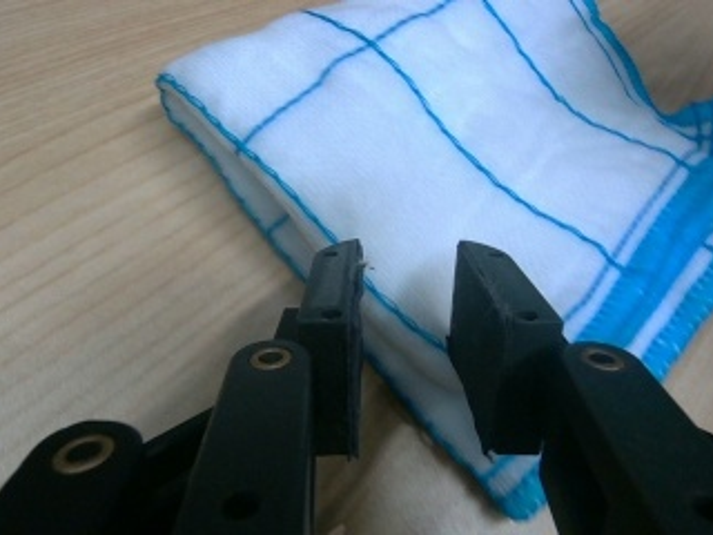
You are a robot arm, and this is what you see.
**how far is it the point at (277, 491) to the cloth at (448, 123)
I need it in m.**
0.116 meters.

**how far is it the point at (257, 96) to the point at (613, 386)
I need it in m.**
0.102 meters.

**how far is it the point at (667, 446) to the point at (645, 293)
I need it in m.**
0.093 meters.

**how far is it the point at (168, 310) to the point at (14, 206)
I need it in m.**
0.048 meters.

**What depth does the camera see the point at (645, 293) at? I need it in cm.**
13.3 centimeters.

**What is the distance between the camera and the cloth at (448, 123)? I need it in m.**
0.139 meters.

